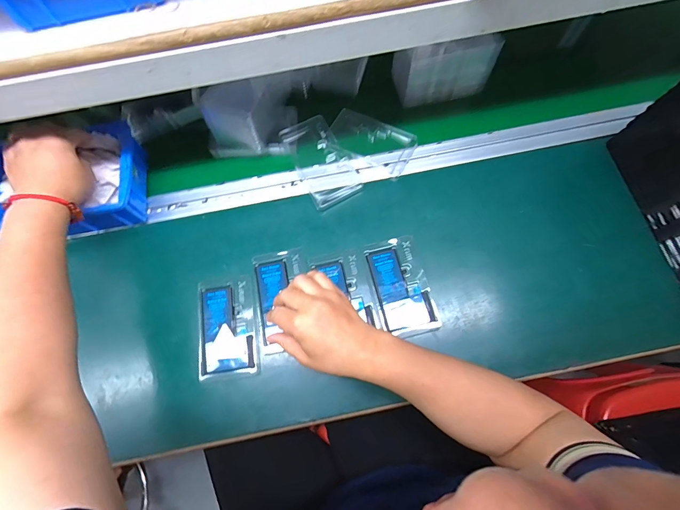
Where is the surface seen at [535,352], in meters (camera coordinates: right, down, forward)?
(0.243, 0.121, 0.411)

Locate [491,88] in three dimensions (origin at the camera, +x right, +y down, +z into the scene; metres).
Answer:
(0.495, -0.543, 1.079)

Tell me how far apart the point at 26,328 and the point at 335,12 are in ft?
1.239

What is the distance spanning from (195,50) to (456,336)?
1.346 feet

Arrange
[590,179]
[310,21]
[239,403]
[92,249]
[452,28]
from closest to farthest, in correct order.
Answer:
[310,21]
[452,28]
[239,403]
[590,179]
[92,249]

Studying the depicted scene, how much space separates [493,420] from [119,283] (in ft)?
1.983

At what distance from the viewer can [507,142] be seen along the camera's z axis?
0.543 meters

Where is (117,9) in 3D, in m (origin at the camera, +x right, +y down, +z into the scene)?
(-0.186, -0.206, 0.277)

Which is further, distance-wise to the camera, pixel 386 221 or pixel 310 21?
pixel 386 221

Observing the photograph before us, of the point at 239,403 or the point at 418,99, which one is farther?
the point at 418,99

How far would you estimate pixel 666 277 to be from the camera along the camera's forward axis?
0.426 m

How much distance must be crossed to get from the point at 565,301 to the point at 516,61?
83.5 cm

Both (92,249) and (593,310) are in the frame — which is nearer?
(593,310)

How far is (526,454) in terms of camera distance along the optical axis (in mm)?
335

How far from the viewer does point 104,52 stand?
0.914 feet

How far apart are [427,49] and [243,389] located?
0.501 m

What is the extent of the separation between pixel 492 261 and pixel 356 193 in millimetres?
209

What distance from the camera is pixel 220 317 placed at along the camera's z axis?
1.394 feet

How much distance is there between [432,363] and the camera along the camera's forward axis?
346mm

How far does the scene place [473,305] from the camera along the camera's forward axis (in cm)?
42.4

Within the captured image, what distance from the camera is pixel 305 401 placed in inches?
15.55

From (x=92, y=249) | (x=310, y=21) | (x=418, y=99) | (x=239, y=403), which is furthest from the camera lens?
(x=92, y=249)

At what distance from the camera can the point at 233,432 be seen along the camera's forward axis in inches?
15.50
